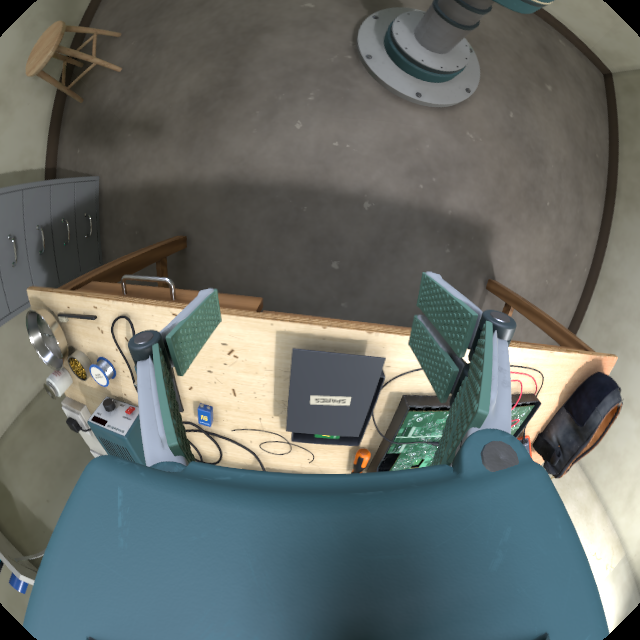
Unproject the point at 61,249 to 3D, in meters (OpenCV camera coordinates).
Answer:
(-1.170, -0.319, 0.711)

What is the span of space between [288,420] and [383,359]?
0.18 metres

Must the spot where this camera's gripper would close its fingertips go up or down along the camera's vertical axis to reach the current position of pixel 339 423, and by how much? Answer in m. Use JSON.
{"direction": "down", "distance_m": 0.173}

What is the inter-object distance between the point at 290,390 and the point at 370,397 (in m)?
0.12

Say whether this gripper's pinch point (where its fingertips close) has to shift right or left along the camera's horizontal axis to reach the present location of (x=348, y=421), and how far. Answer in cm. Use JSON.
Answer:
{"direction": "right", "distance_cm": 4.7}

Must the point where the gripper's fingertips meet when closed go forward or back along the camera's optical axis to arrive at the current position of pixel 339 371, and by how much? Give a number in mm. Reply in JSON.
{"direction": "forward", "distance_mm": 168}

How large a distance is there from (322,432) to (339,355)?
16.0cm

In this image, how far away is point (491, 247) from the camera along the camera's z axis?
3.336 feet

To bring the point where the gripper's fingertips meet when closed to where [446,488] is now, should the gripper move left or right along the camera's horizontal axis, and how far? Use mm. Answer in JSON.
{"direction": "right", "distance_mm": 25}

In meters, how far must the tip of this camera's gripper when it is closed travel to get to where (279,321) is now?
0.17

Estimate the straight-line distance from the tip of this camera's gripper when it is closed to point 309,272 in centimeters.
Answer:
93.7

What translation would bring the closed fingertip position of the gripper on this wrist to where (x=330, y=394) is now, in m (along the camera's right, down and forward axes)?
(0.017, 0.114, 0.187)

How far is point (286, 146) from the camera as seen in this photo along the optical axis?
2.787ft

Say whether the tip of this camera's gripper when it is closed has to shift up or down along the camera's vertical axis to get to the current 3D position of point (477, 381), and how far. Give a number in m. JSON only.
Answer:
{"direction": "down", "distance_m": 0.027}

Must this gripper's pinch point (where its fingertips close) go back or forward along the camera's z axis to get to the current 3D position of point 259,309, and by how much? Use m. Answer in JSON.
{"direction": "forward", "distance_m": 0.260}

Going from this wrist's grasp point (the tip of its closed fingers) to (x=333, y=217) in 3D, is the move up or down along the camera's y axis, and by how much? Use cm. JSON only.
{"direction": "up", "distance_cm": 40.9}

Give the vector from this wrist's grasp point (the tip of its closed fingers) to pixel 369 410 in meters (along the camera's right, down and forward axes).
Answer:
(0.082, 0.153, 0.221)

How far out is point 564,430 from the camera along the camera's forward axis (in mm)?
425

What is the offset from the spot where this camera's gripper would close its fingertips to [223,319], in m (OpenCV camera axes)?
(-0.133, 0.005, 0.166)

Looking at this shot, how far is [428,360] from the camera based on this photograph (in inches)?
6.21
